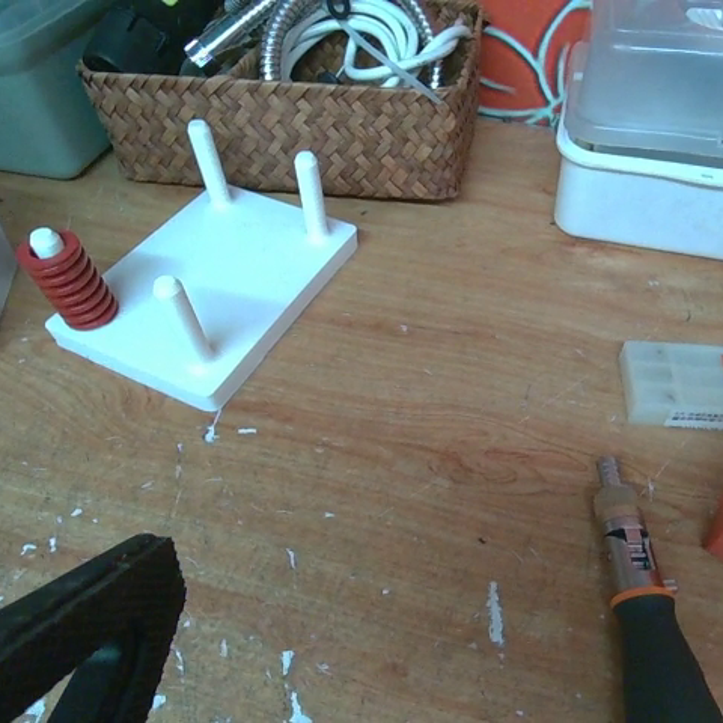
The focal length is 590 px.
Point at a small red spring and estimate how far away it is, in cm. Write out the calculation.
Position in the image: (67, 282)
Edges: (46, 295), (93, 265)
Size in the image = sqrt((93 - 46)^2 + (295 - 265)^2) = 56 px
Actual size ≈ 2.8 cm
Distance = focal length * actual size / size in the image = 590 * 2.8 / 56 = 29.5 cm
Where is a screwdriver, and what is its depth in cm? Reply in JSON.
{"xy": [643, 603], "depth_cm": 24.1}
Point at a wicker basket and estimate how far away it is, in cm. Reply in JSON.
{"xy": [288, 121], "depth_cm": 38.9}
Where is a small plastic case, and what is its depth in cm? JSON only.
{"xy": [711, 386], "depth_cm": 32.1}
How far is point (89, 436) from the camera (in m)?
0.308
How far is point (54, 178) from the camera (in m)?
0.441
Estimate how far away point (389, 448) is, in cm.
31.0
